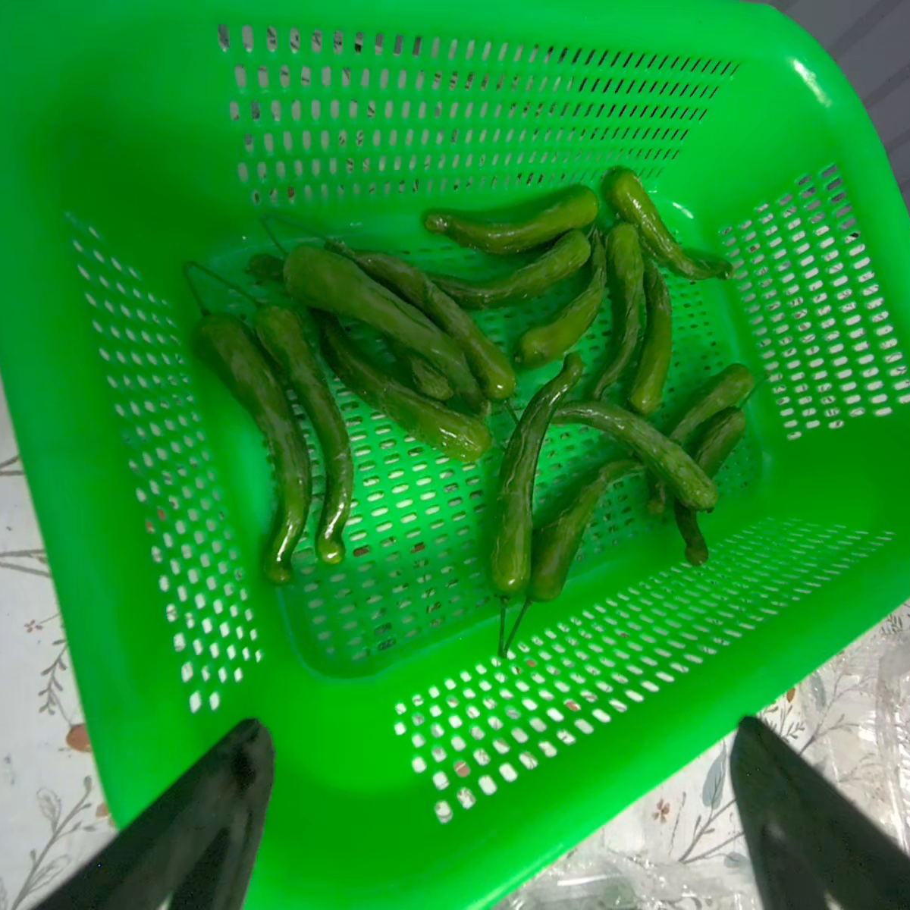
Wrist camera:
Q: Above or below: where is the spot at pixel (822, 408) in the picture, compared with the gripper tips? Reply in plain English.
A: The spot at pixel (822, 408) appears above the gripper tips in the picture.
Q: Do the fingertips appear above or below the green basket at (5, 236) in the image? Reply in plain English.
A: In the image, the fingertips are below the green basket at (5, 236).
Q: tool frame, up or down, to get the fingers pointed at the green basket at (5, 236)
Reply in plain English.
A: To aim directly at the green basket at (5, 236), the end effector must shift, in its own frame, up.
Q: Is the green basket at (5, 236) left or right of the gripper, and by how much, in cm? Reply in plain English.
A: To be in line with the green basket at (5, 236), the fingertips should slide 11.1 cm left.
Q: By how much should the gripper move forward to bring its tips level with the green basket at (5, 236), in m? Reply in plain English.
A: To be level with the green basket at (5, 236), the gripper must still advance 0.062 m.
